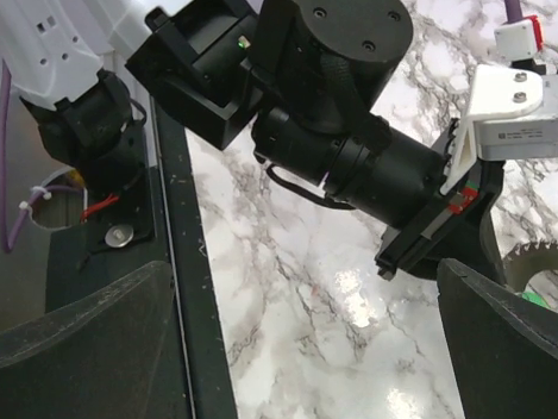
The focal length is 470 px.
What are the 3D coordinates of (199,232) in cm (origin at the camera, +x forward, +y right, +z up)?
(50.5, -8.4, -2.5)

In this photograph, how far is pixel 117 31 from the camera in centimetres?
27.4

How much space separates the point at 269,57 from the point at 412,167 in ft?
0.338

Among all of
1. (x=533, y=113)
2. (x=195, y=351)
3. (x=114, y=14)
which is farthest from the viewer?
(x=195, y=351)

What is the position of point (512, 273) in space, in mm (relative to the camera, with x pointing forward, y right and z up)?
(405, 211, -58)

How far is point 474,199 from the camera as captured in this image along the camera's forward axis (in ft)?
0.819

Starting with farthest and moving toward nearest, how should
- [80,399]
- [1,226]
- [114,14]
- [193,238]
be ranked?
1. [1,226]
2. [193,238]
3. [114,14]
4. [80,399]

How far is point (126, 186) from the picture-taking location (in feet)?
1.781

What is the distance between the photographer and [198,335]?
43.1 cm

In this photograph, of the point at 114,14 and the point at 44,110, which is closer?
the point at 114,14

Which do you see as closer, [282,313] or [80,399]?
[80,399]

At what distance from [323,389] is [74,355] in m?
0.316

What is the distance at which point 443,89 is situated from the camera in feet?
1.884

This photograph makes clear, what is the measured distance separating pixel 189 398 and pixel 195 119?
0.239 m

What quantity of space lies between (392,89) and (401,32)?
1.281ft

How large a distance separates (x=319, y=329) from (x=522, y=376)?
0.337m

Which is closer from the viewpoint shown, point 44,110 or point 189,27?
point 189,27

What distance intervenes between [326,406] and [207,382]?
0.341 ft

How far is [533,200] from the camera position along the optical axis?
1.477 feet

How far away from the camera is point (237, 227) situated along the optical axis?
497 millimetres

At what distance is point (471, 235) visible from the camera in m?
0.284

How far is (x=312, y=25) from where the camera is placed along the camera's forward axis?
0.677 ft

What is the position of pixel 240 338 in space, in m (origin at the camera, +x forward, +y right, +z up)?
(0.419, -0.033, -0.114)
